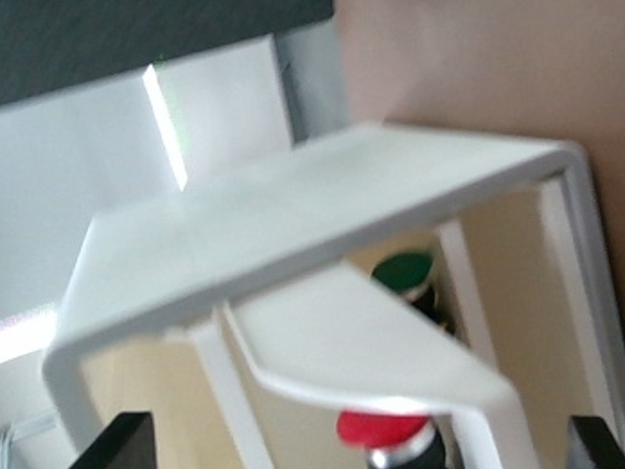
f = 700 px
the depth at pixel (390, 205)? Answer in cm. It's 36.4 centimeters away.
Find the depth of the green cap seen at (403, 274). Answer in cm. It's about 41.7 centimeters away.
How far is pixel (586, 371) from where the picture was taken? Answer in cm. Close to 41.8 centimeters.
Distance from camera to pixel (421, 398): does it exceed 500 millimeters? No.
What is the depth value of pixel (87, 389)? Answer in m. Somewhere near 0.337 meters.
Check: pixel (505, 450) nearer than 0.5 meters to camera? Yes.
